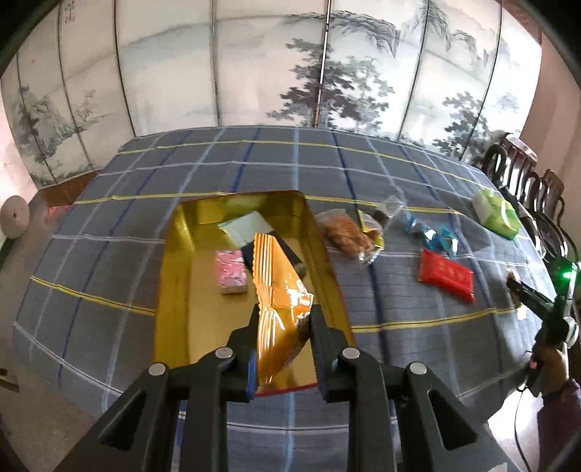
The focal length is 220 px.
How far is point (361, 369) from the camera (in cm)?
6.7
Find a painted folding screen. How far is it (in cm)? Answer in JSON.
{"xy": [291, 65], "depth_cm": 75.3}
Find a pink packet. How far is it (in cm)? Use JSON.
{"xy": [231, 271], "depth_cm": 25.0}
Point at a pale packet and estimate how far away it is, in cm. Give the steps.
Location: (245, 227)
Opposite edges: (227, 237), (263, 217)
Size in the image = √((263 - 227)² + (237 - 217)²) = 41 px
True size ≈ 5.7 cm
Depth = focal length × true size / size in the image = 220 × 5.7 / 41 = 30.6 cm
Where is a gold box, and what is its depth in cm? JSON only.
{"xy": [174, 276], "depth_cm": 24.8}
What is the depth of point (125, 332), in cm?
21.2
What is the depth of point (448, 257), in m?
0.308
